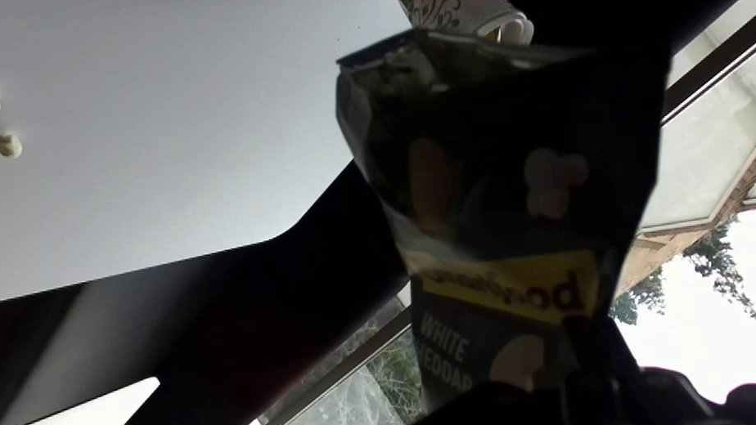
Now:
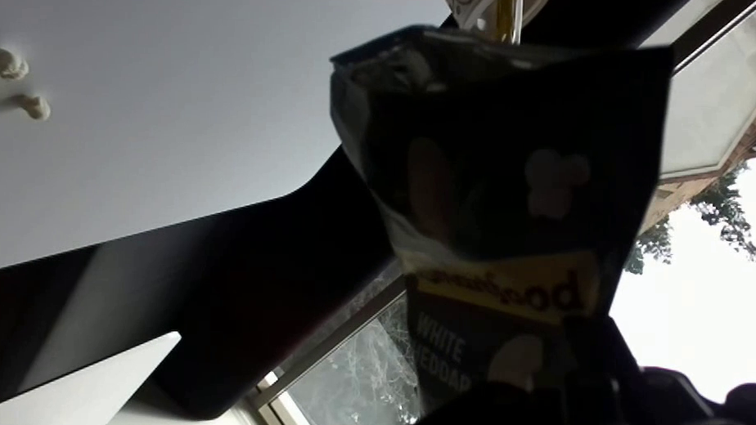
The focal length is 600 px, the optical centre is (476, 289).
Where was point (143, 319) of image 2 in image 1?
[125, 366]
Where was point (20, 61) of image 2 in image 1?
out of view
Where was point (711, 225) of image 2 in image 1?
[704, 277]
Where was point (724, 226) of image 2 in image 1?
[717, 278]
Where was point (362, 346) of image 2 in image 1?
[353, 395]
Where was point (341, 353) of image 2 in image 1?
[332, 402]
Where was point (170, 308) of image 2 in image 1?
[154, 355]
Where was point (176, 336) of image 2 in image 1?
[154, 381]
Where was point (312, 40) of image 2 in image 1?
[298, 86]
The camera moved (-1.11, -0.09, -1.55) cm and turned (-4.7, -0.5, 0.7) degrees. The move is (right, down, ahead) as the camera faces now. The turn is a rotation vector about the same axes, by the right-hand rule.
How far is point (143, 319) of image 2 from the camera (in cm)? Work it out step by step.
Same point in image 1: (125, 366)
Lens distortion: small
Corrected for the turn = (125, 366) rotated by (4.7, 0.5, -0.7) degrees = (135, 320)
Shift in x = 135 - 143 = -8 px, too small to triangulate
Depth by eye ≈ 185.0 cm
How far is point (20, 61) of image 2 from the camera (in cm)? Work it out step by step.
Same point in image 1: out of view, so can't triangulate
Depth by eye ≈ 38.0 cm
